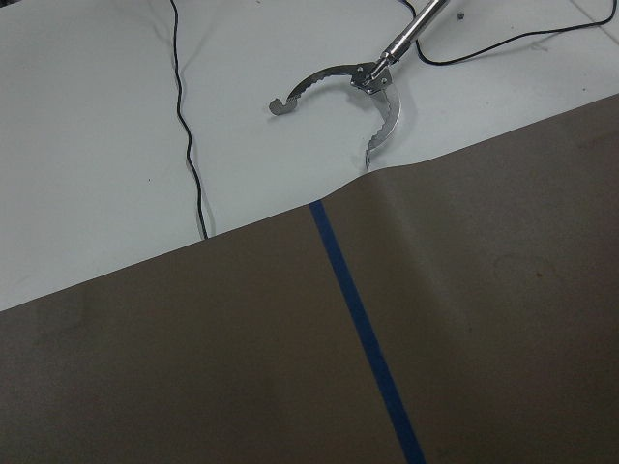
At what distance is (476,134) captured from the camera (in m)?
0.497

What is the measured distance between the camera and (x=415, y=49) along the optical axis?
22.67 inches

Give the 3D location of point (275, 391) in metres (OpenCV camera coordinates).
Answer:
(-0.022, 0.101, 0.289)

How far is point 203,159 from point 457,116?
0.301m

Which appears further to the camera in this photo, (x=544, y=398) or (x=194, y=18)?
(x=194, y=18)

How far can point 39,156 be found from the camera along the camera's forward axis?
58.6cm

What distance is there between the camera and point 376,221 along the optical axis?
33.6cm

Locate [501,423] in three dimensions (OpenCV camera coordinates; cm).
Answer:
(11.0, 10.9, 25.9)

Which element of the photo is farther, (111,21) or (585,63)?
(111,21)

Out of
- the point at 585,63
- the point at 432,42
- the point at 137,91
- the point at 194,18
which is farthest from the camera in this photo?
the point at 194,18

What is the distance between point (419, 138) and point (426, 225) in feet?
0.681

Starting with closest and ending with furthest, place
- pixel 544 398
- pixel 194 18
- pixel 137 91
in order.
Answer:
1. pixel 544 398
2. pixel 137 91
3. pixel 194 18

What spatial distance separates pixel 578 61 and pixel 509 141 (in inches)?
10.56

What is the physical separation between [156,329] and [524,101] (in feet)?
1.497

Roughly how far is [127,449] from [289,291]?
0.145 metres

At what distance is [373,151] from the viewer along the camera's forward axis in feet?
1.667

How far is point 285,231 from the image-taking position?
1.137 feet

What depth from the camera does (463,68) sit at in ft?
1.802

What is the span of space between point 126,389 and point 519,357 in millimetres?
257

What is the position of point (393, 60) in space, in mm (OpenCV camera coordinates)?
(100, -209, 539)

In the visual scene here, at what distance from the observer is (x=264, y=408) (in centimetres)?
28.5

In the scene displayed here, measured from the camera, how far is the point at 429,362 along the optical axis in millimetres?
282

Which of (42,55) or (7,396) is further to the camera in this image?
(42,55)
